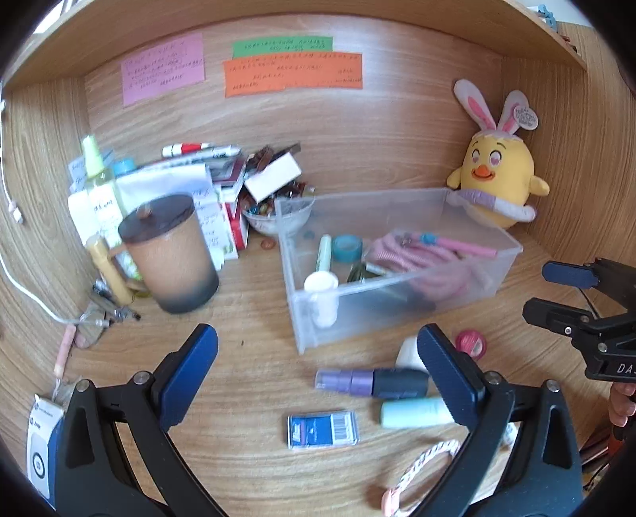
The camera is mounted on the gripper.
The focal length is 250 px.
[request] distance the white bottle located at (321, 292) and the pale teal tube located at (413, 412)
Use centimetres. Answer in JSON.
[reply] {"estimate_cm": 11.8}
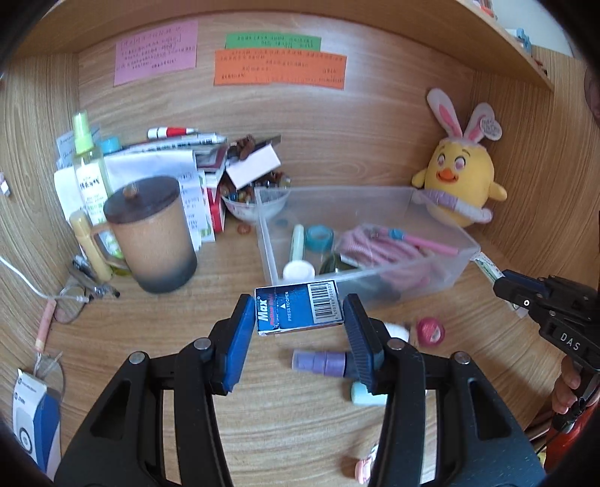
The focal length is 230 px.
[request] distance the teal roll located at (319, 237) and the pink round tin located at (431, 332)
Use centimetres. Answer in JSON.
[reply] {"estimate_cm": 18.7}
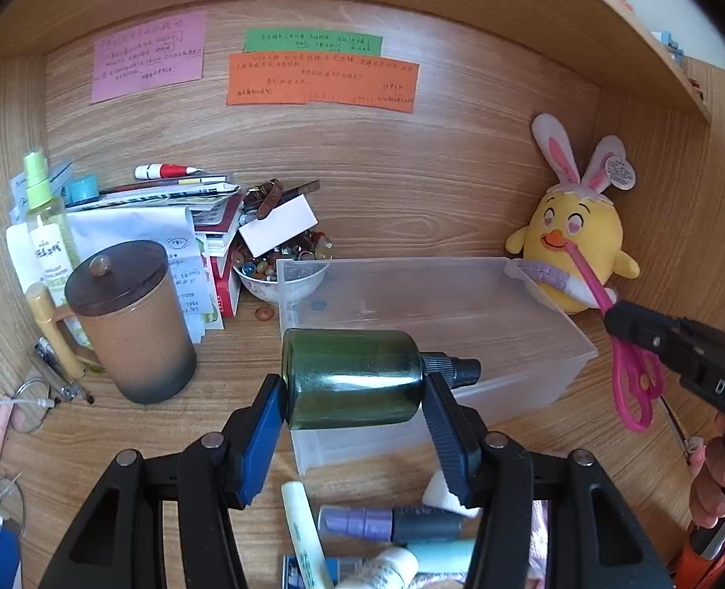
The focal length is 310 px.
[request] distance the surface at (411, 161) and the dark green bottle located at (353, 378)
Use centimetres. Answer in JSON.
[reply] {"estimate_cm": 31.5}
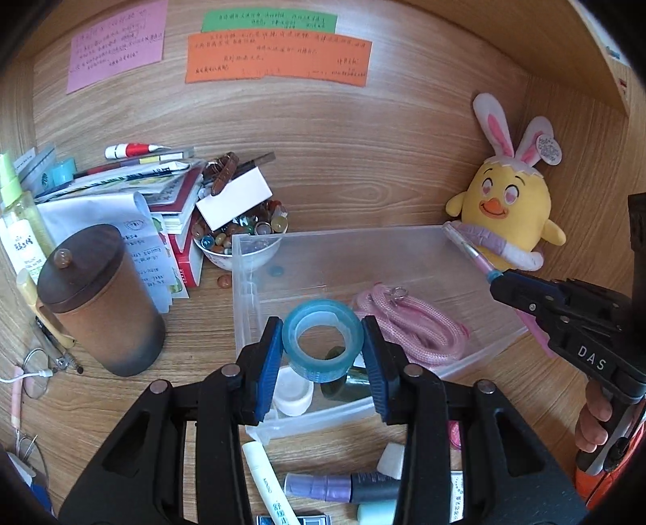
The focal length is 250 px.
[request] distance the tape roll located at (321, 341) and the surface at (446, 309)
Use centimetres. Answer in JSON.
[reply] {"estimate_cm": 15.9}
